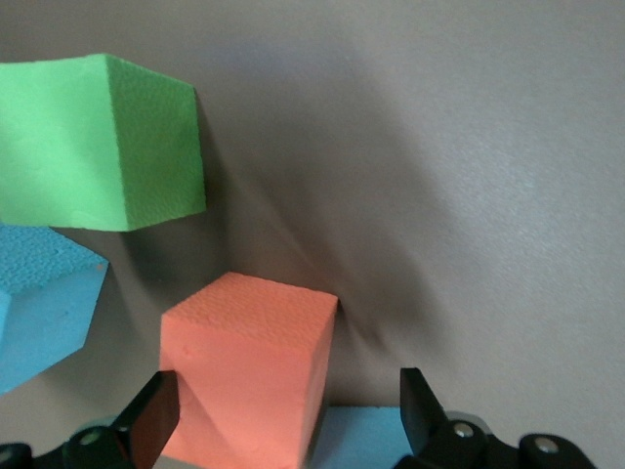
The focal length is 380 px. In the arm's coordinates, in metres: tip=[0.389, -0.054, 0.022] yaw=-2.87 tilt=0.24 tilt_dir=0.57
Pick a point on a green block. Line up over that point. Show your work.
Green block: at (101, 136)
Going straight down, the gripper lands at: (290, 373)
Offset right in the picture ~ -0.055 m
Offset up in the picture ~ 0.099 m
Picture right, in the arm's axes = (cos(yaw), sin(yaw)) = (cos(-2.87), sin(-2.87)) = (-0.963, -0.268)
Picture up, in the arm's axes = (-sin(yaw), cos(yaw)) = (0.268, -0.963)
Move = offset right * picture right + offset up * picture up = -0.055 * (-0.963, -0.268) + 0.099 * (0.268, -0.963) = (0.079, -0.081) m
Goal = tip + move = (0.389, -0.054) + (0.079, -0.081) = (0.468, -0.135) m
Distance to move = sqrt(0.079**2 + (-0.081)**2) = 0.113 m
Lined up before moving (within 0.02 m)? 0.113 >= 0.02, so no
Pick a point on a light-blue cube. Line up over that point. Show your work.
Light-blue cube: at (51, 276)
Going straight down, the gripper lands at: (290, 373)
Offset right in the picture ~ -0.113 m
Offset up in the picture ~ 0.040 m
Picture right, in the arm's axes = (cos(yaw), sin(yaw)) = (cos(-2.87), sin(-2.87)) = (-0.963, -0.268)
Picture up, in the arm's axes = (-sin(yaw), cos(yaw)) = (0.268, -0.963)
Move = offset right * picture right + offset up * picture up = -0.113 * (-0.963, -0.268) + 0.040 * (0.268, -0.963) = (0.120, -0.008) m
Goal = tip + move = (0.389, -0.054) + (0.120, -0.008) = (0.509, -0.062) m
Distance to move = sqrt(0.120**2 + (-0.008)**2) = 0.120 m
Lined up before moving (within 0.02 m)? 0.120 >= 0.02, so no
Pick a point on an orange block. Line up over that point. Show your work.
Orange block: at (246, 342)
Going straight down, the gripper lands at: (290, 373)
Offset right in the picture ~ -0.007 m
Offset up in the picture ~ 0.028 m
Picture right, in the arm's axes = (cos(yaw), sin(yaw)) = (cos(-2.87), sin(-2.87)) = (-0.963, -0.268)
Picture up, in the arm's axes = (-sin(yaw), cos(yaw)) = (0.268, -0.963)
Move = offset right * picture right + offset up * picture up = -0.007 * (-0.963, -0.268) + 0.028 * (0.268, -0.963) = (0.014, -0.025) m
Goal = tip + move = (0.389, -0.054) + (0.014, -0.025) = (0.403, -0.079) m
Distance to move = sqrt(0.014**2 + (-0.025)**2) = 0.029 m
Lined up before moving (within 0.02 m)? 0.029 >= 0.02, so no
